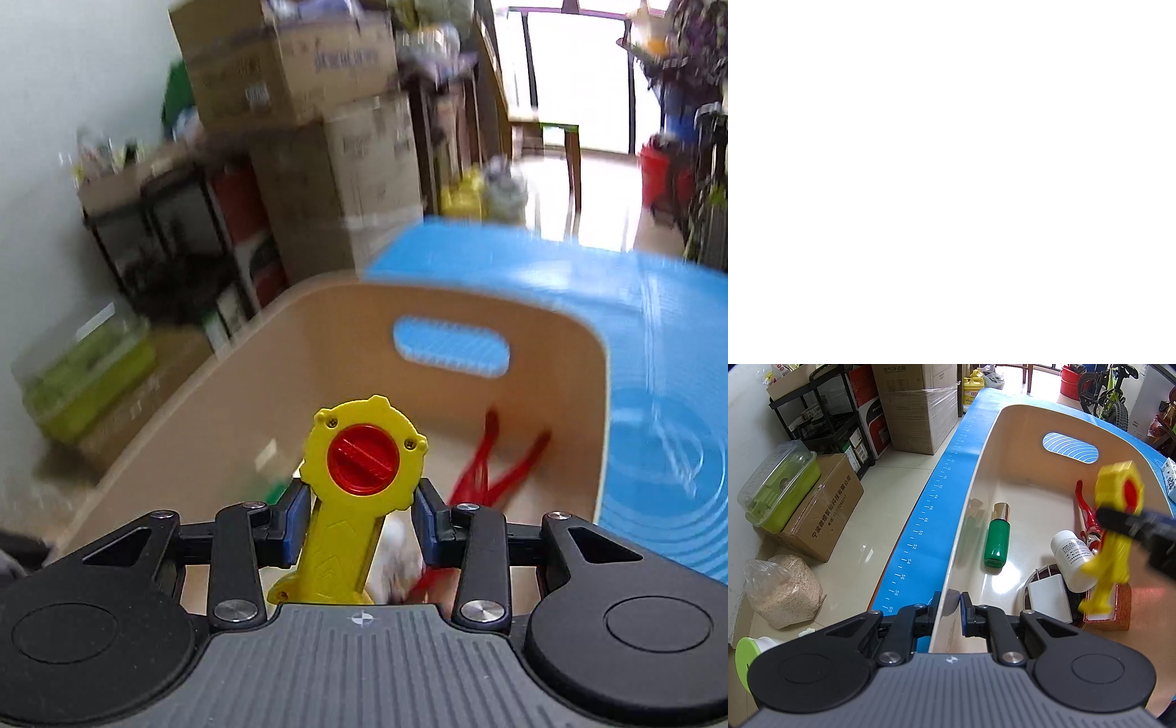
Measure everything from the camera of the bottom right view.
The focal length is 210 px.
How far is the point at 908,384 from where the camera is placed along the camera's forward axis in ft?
2.091

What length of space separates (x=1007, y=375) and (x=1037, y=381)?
38.5 centimetres

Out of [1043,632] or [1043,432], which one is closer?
[1043,632]

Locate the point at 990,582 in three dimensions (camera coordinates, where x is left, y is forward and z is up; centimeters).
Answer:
(-3.8, 21.3, -3.6)

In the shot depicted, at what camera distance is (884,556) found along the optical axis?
2.374 feet

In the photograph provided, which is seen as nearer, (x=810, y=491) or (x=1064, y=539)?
(x=1064, y=539)

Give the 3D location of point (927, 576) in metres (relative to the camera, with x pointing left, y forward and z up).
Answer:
(0.028, 0.220, -0.031)

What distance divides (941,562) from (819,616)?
0.660 meters

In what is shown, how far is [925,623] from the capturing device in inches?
3.55

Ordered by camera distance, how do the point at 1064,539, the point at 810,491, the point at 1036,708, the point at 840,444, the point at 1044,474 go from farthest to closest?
the point at 840,444, the point at 810,491, the point at 1044,474, the point at 1064,539, the point at 1036,708

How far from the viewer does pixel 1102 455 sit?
19.9cm

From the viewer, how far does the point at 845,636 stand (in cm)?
7.2

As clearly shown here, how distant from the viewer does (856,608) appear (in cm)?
63.7

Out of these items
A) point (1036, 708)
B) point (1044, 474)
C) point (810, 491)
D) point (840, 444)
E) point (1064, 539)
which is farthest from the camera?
point (840, 444)

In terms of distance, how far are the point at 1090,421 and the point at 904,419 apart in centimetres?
76.7

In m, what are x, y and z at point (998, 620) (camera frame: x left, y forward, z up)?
(-0.019, 0.085, -0.032)

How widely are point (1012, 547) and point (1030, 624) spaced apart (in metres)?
0.161

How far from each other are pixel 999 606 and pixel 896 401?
3.004 feet

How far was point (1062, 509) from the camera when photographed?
24.9 centimetres

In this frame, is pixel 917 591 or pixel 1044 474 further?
pixel 1044 474

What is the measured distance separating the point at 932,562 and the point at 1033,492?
163 millimetres

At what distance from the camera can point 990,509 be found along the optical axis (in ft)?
0.797

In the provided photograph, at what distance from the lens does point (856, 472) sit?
85.7 cm
